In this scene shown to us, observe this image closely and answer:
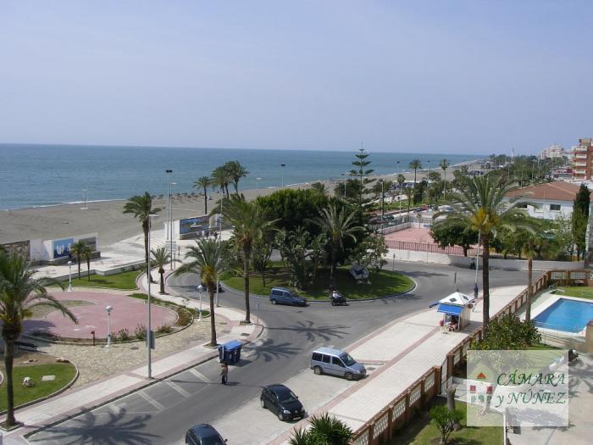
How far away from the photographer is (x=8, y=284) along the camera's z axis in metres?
19.5

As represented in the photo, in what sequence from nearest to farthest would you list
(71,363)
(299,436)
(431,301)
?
(299,436) < (71,363) < (431,301)

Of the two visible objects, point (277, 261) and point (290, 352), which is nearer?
point (290, 352)

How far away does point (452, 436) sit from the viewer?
18.6m

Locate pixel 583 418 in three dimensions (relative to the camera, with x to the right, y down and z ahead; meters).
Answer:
(10.28, 7.02, 19.83)

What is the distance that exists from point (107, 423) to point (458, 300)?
822 inches

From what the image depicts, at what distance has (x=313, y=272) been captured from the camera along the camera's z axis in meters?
43.6

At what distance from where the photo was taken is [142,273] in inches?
1959

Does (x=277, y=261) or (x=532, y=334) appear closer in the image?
(x=532, y=334)

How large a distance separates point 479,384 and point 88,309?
26476 mm

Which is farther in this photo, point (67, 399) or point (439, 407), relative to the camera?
point (67, 399)

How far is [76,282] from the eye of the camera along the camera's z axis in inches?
1804

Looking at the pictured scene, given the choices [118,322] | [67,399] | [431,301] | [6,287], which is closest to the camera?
[6,287]

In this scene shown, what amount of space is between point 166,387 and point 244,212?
1248cm

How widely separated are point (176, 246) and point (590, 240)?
142ft

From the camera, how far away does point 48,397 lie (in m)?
23.2

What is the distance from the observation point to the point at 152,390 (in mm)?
24578

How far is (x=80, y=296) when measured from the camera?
4125cm

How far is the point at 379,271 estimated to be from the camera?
49.8 metres

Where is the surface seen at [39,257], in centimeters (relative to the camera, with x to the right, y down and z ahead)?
(-2397, 324, 5156)

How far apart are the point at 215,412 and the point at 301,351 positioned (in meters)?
8.91

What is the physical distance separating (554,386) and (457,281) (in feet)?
84.1

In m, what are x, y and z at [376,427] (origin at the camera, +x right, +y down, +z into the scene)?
(2.62, 6.70, 18.08)
